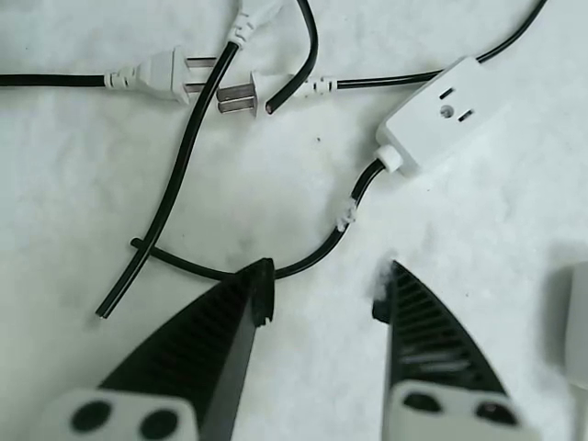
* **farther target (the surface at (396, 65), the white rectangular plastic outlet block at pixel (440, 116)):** surface at (396, 65)
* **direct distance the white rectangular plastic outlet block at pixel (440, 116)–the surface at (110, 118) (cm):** 14.7
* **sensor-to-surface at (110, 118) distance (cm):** 19.3
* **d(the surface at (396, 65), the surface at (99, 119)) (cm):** 14.1
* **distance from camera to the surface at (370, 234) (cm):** 18.1
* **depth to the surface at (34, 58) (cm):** 20.0
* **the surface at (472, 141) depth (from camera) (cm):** 18.9
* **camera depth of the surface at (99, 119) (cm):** 19.3
